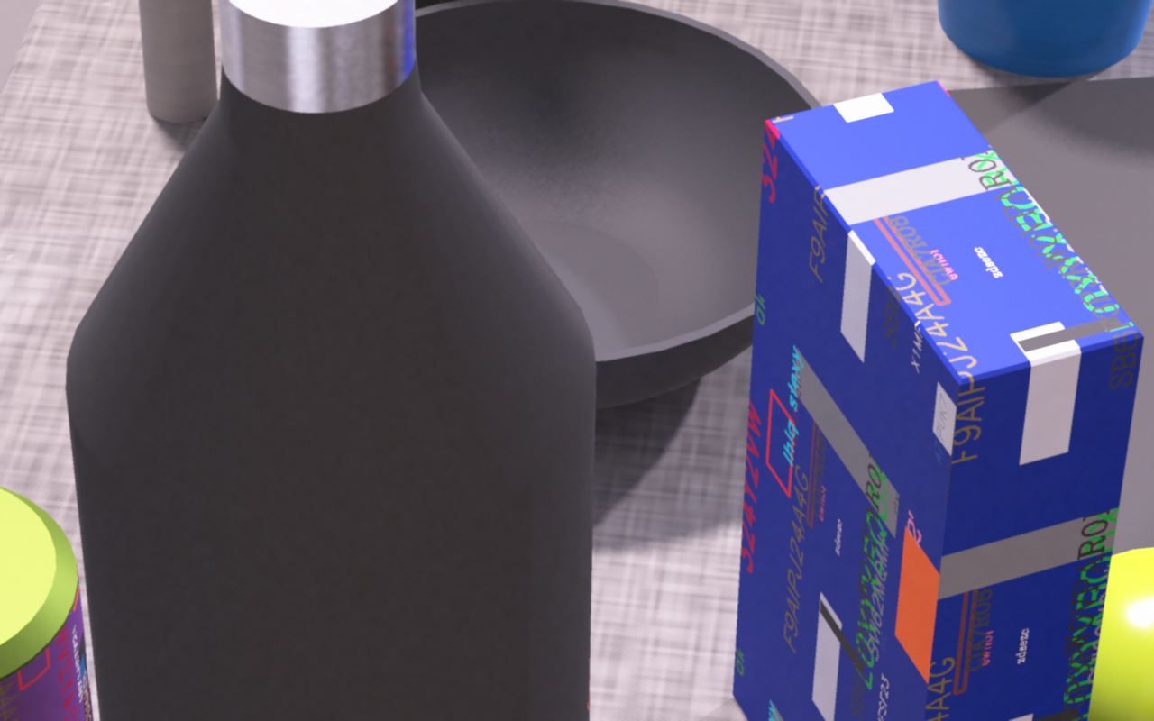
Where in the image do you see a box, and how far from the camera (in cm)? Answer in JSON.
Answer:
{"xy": [923, 430], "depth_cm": 72.0}

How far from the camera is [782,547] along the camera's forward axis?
814 millimetres

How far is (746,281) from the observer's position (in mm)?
973

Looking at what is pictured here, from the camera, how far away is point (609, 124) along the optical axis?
1.017 meters

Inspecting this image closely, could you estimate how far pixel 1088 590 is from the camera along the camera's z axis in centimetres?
75.1

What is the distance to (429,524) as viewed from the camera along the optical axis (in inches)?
22.64

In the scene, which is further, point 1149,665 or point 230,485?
point 1149,665

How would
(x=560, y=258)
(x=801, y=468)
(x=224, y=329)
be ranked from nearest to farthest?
1. (x=224, y=329)
2. (x=801, y=468)
3. (x=560, y=258)

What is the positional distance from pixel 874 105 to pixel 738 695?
0.557 ft

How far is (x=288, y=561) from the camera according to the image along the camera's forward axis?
1.886 feet

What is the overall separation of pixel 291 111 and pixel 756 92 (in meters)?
0.452

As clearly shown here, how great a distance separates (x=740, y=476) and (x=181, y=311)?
0.376 metres

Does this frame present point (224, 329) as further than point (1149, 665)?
No

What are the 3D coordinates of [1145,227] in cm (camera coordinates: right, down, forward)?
(15.7, -3.7, 100.8)

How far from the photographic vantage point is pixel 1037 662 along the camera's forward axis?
2.491 feet

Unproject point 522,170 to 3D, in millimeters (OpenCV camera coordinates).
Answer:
(-15, -53, 1015)

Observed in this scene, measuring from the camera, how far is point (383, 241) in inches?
22.21

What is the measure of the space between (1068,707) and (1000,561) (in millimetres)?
54
